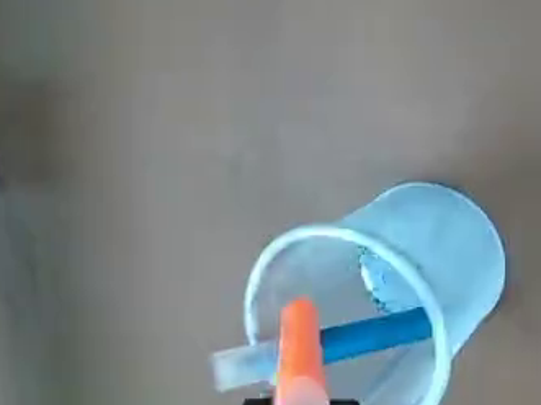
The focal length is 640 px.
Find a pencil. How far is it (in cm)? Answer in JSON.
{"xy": [298, 369], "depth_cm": 16.8}
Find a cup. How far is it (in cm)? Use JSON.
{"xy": [450, 255], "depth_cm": 26.0}
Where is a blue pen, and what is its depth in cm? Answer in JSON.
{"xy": [358, 340], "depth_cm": 22.1}
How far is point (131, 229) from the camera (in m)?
0.426
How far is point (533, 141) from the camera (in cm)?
28.6
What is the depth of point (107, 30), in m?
0.394
